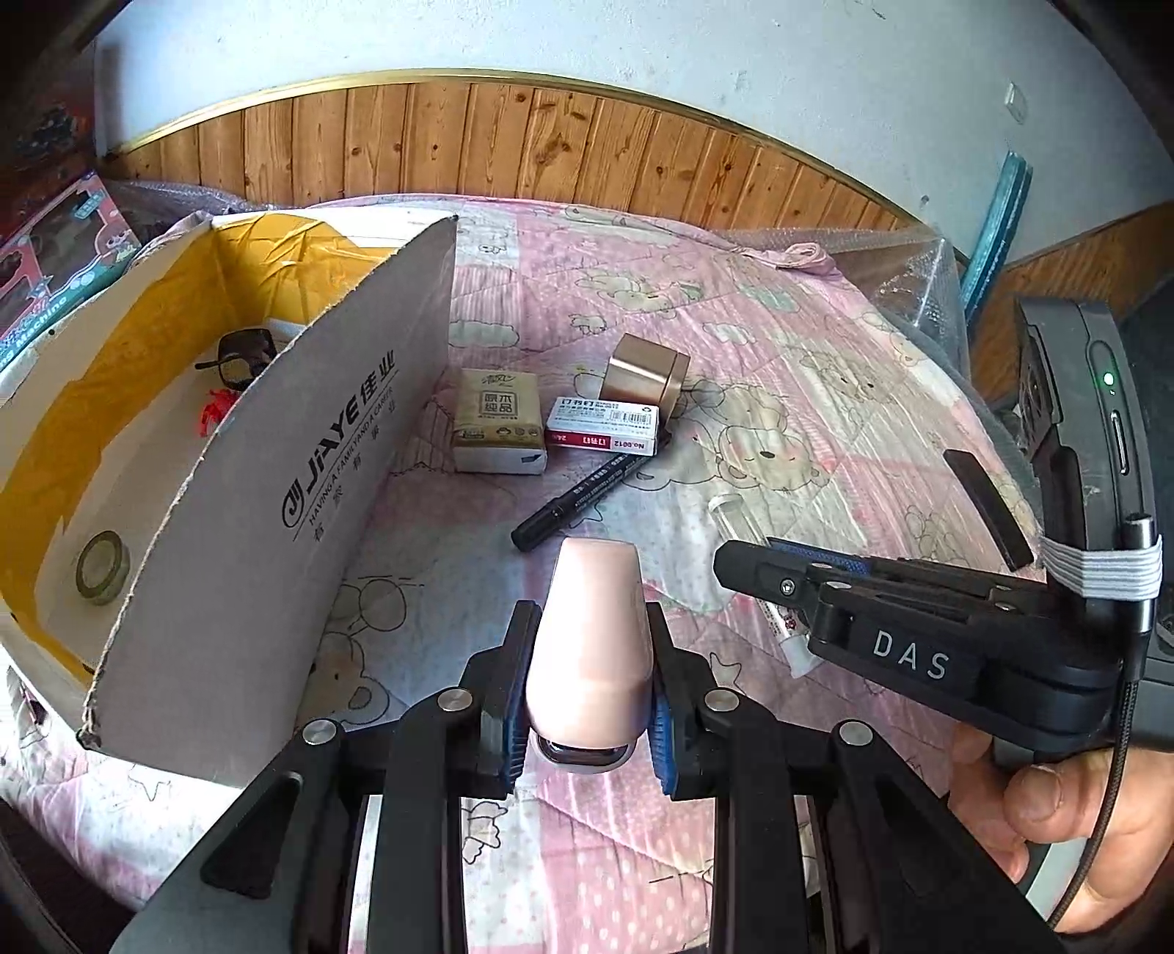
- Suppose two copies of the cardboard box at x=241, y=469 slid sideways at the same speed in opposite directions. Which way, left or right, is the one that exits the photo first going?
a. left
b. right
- a
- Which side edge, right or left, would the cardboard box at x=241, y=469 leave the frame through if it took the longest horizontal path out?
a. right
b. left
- a
